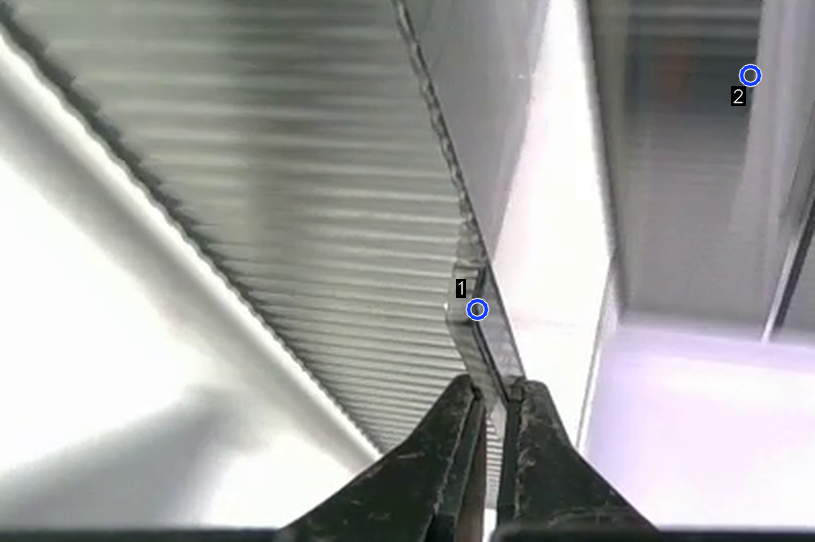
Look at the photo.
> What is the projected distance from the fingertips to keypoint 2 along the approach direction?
I'd say 0.055 m.
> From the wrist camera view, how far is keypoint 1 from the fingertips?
It's 0.031 m.
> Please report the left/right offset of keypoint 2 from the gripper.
Estimate: 0.049 m right.
